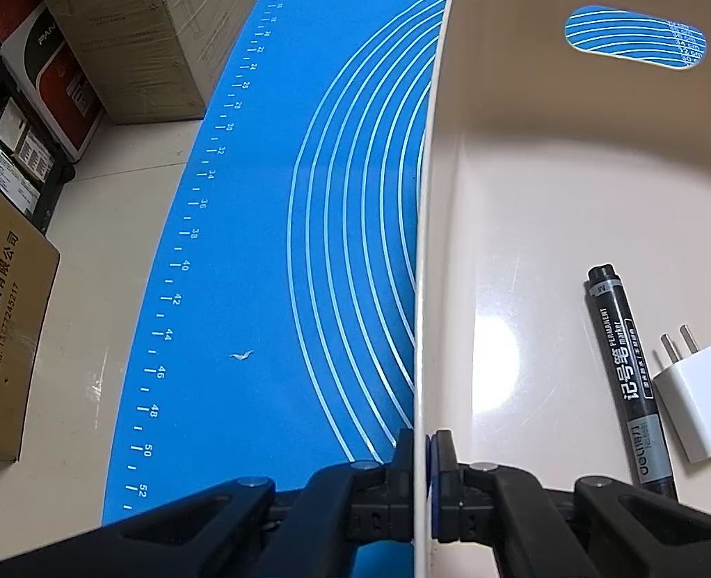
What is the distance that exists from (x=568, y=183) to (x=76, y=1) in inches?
34.21

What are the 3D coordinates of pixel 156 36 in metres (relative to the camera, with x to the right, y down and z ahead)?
(-0.359, -0.437, 0.783)

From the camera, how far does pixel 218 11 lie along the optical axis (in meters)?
0.88

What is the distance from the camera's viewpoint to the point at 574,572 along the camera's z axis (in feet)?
0.19

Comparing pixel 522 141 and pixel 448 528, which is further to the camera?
pixel 522 141

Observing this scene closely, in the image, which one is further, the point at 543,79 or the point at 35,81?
the point at 35,81

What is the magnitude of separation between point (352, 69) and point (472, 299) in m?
0.19

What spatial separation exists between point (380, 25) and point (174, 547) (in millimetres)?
370

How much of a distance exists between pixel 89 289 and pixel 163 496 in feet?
2.37

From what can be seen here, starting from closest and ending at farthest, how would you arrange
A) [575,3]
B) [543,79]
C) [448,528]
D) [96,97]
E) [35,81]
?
[448,528] → [575,3] → [543,79] → [35,81] → [96,97]

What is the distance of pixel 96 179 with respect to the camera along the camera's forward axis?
3.092ft

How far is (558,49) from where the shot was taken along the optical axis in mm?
238

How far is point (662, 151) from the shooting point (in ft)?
0.88

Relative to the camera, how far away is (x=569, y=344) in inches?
9.02

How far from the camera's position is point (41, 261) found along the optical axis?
2.635 ft

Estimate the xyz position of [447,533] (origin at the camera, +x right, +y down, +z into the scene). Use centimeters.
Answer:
(1.8, 5.0, 9.6)

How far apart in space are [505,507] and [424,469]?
0.03m

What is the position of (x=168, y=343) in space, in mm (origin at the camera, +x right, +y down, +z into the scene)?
(-96, 27, 253)

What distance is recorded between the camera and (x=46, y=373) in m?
0.76

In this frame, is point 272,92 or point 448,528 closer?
point 448,528

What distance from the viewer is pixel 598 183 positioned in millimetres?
269

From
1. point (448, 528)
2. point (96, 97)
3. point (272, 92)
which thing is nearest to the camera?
point (448, 528)

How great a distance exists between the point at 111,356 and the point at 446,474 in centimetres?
78.0
